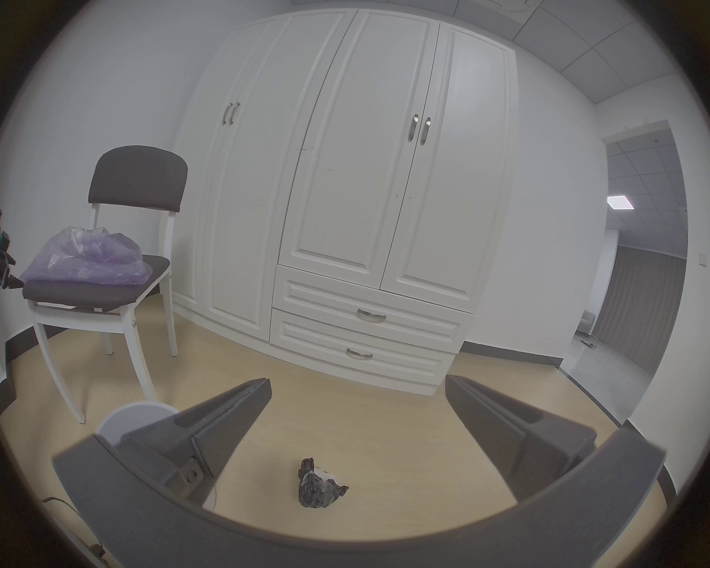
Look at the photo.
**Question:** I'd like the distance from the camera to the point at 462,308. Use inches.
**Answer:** About 26.5 in from the camera.

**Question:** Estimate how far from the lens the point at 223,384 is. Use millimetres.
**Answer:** Roughly 587 mm.

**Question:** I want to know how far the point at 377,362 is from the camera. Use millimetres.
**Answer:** Looks like 764 mm.

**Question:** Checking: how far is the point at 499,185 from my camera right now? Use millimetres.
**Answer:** The point at 499,185 sits about 554 mm away.

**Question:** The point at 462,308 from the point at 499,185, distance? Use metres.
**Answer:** Just about 0.485 m.

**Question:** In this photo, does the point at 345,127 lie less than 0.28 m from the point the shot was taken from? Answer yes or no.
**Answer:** no

